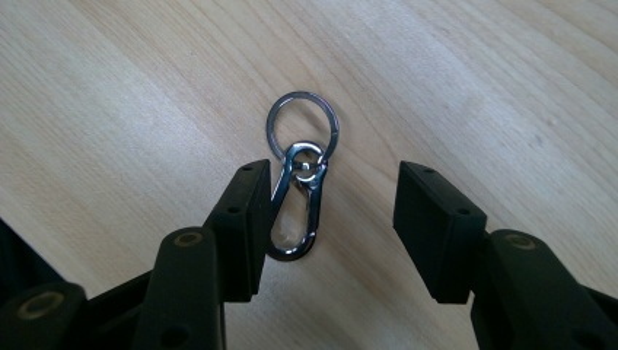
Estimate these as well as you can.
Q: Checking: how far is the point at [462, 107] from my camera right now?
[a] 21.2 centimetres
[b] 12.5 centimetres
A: b
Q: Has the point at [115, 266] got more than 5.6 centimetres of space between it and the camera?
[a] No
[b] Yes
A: b
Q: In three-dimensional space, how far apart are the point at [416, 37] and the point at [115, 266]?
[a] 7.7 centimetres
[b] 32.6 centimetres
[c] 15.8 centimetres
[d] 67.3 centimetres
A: c
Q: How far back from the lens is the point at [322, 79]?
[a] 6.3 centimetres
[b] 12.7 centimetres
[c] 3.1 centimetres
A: b
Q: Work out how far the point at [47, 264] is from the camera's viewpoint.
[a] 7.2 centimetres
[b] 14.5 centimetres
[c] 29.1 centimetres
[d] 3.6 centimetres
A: b
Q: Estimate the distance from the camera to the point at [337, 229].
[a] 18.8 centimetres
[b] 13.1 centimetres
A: b
